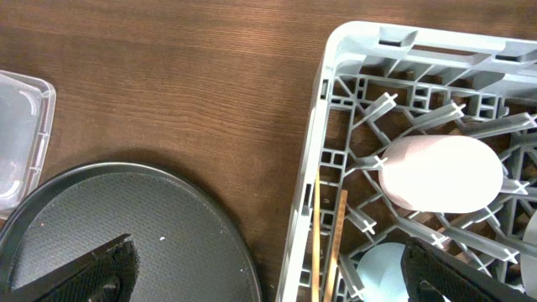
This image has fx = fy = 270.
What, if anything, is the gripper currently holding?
Nothing at all

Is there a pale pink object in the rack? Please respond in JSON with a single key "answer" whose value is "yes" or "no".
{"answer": "yes"}

Can the hand, opened 5.5 inches, get around the pink cup at (x=440, y=174)? Answer yes or no.
yes

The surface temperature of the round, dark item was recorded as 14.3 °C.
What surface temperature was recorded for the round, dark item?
The recorded surface temperature of the round, dark item was 14.3 °C.

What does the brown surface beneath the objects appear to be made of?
The brown surface appears to be made of wood.

